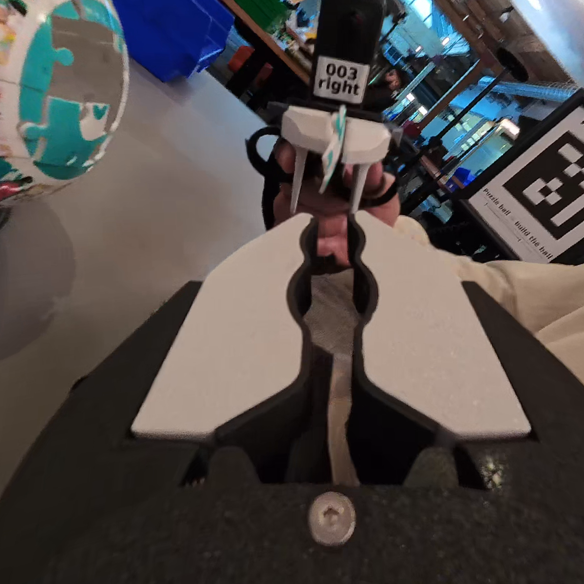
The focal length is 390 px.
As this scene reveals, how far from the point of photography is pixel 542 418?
6.3 centimetres

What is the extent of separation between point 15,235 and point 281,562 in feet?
0.724

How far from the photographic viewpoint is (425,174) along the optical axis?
11.371ft

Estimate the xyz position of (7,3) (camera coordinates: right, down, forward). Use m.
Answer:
(-0.083, -0.087, 0.116)

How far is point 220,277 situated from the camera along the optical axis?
0.324 feet

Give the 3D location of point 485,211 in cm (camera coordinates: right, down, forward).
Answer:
(38.7, -16.9, 72.8)

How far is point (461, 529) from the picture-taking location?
0.163 ft

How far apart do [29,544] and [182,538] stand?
21mm

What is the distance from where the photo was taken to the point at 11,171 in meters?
0.146

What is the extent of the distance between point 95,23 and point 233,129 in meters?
0.438

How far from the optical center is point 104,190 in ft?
0.918

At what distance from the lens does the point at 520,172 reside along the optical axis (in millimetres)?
688

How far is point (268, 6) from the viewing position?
145.9cm

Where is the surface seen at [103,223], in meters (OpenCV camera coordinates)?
(-0.117, -0.047, 0.259)

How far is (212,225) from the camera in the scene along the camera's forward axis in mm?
346
